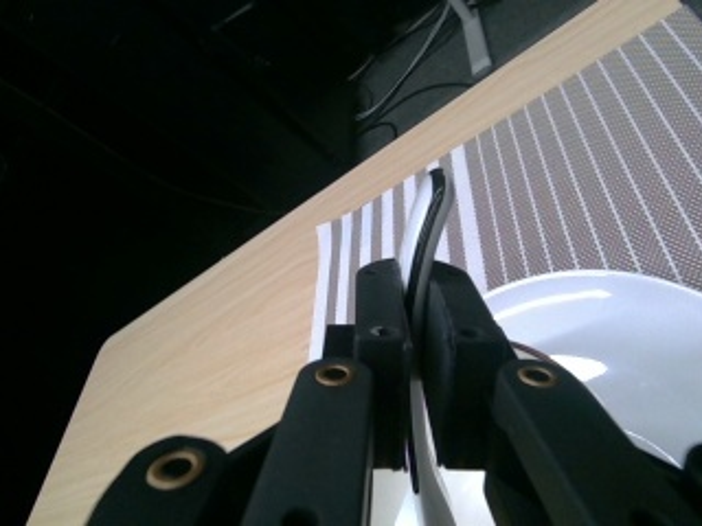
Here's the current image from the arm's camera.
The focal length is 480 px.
Quick one: depth of the plate at column 663, row 362? I need it in centimeters.

approximately 18.4 cm

Is the spoon handle at column 433, row 220 nearer to the camera than the point at column 176, row 42, or the other way round?

the spoon handle at column 433, row 220

Please tell me the depth of the point at column 663, row 161 as seen from the camera. I need it in centimeters.

approximately 23.7 cm

